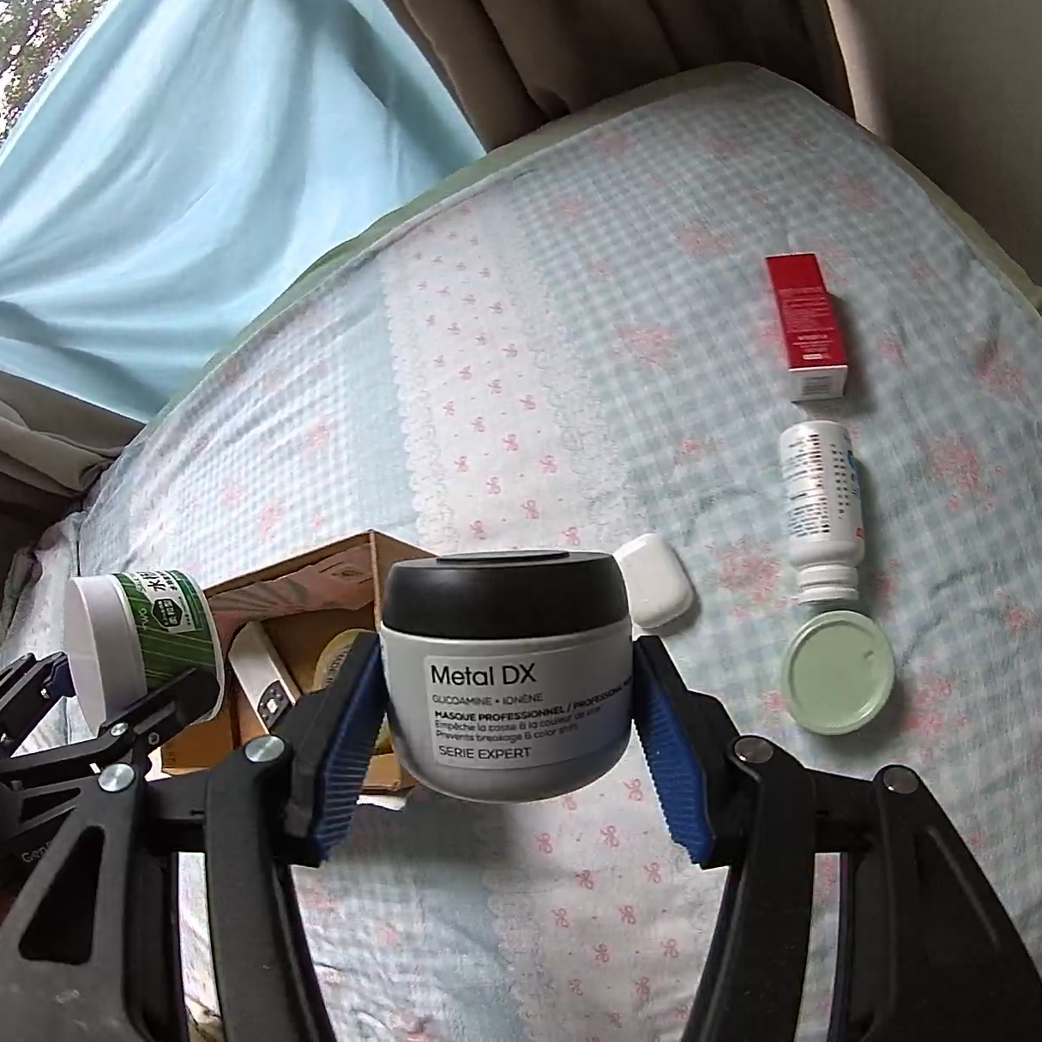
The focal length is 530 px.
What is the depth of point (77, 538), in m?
0.886
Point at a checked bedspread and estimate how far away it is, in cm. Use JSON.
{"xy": [591, 314], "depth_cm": 43.3}
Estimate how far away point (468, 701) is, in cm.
8.9
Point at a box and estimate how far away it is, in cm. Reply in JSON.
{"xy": [299, 605], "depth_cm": 45.2}
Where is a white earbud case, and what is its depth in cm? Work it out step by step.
Pixel: (655, 584)
Edge pixels: (632, 540), (673, 623)
Apparent size = sqrt((673 - 632)^2 + (623 - 540)^2) = 93 px
Real size ≈ 6.2 cm
Distance = focal length * real size / apparent size = 530 * 6.2 / 93 = 35.3 cm
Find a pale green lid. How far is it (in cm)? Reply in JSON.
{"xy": [837, 670], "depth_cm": 24.0}
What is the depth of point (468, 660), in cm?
8.9
